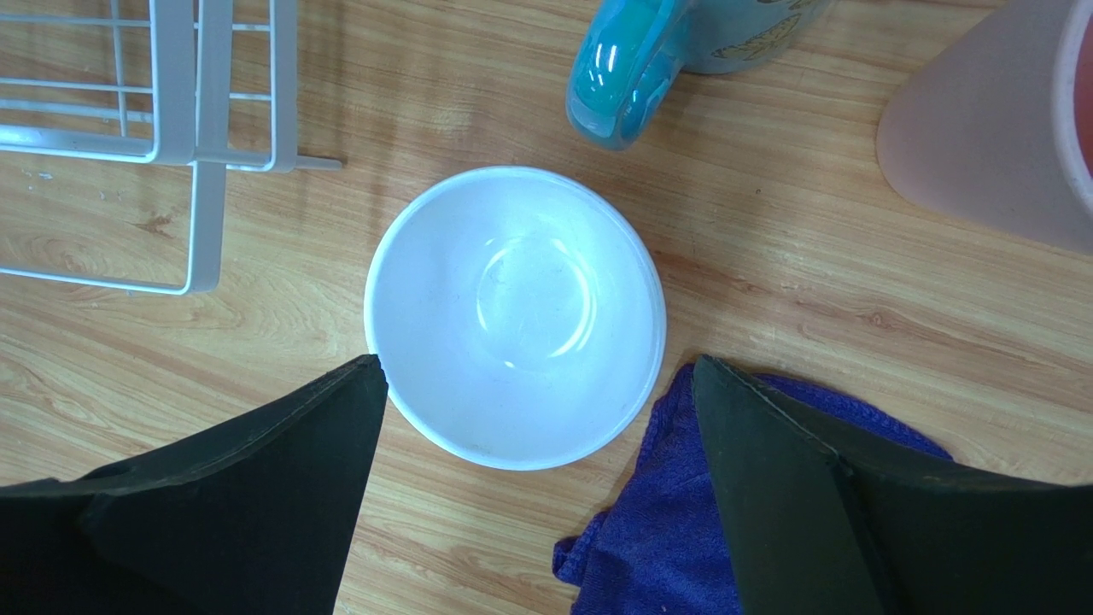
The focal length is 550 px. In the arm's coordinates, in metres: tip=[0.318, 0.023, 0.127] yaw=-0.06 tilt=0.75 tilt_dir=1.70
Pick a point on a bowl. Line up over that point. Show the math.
Bowl: at (517, 327)
Going straight down, the gripper lands at: (578, 311)
Error right in the picture ≈ -0.029 m
Error up in the picture ≈ -0.009 m
Picture right, in the arm's axes = (cos(yaw), sin(yaw)) = (cos(-0.06), sin(-0.06)) = (0.998, -0.060)
Picture up, in the arm's axes = (-sin(yaw), cos(yaw)) = (0.060, 0.998)
Move = error right × picture right + error up × picture up = -0.029 × (0.998, -0.060) + (-0.009) × (0.060, 0.998) = (-0.029, -0.007) m
Target = tip + move = (0.318, 0.023) + (-0.029, -0.007) = (0.289, 0.016) m
Length of the move = √((-0.029)² + (-0.007)²) = 0.030 m
Lined up before the move (within 0.02 m)? 0.030 ≥ 0.02, so no
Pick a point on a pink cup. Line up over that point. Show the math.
Pink cup: at (984, 135)
Going straight down, the gripper lands at: (578, 311)
Error right in the picture ≈ 0.108 m
Error up in the picture ≈ 0.060 m
Picture right, in the arm's axes = (cos(yaw), sin(yaw)) = (cos(-0.06), sin(-0.06)) = (0.998, -0.060)
Picture up, in the arm's axes = (-sin(yaw), cos(yaw)) = (0.060, 0.998)
Move = error right × picture right + error up × picture up = 0.108 × (0.998, -0.060) + 0.060 × (0.060, 0.998) = (0.111, 0.053) m
Target = tip + move = (0.318, 0.023) + (0.111, 0.053) = (0.429, 0.076) m
Length of the move = √(0.111² + 0.053²) = 0.123 m
Lined up before the move (within 0.02 m)? 0.123 ≥ 0.02, so no
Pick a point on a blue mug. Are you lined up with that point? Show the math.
Blue mug: at (654, 37)
Going straight down, the gripper lands at: (578, 311)
Error right in the picture ≈ 0.029 m
Error up in the picture ≈ 0.086 m
Picture right, in the arm's axes = (cos(yaw), sin(yaw)) = (cos(-0.06), sin(-0.06)) = (0.998, -0.060)
Picture up, in the arm's axes = (-sin(yaw), cos(yaw)) = (0.060, 0.998)
Move = error right × picture right + error up × picture up = 0.029 × (0.998, -0.060) + 0.086 × (0.060, 0.998) = (0.034, 0.084) m
Target = tip + move = (0.318, 0.023) + (0.034, 0.084) = (0.352, 0.107) m
Length of the move = √(0.034² + 0.084²) = 0.091 m
Lined up (within 0.02 m)? 0.091 ≥ 0.02, so no
